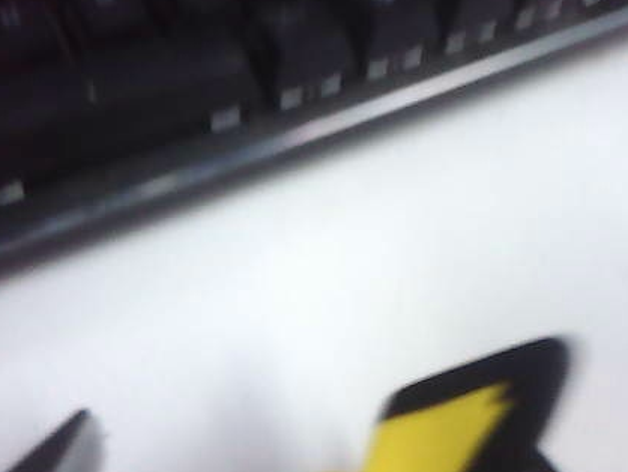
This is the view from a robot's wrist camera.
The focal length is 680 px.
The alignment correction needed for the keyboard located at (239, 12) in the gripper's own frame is 1.7 cm to the left and 3.4 cm up.
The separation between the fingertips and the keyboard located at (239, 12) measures 8.5 cm.
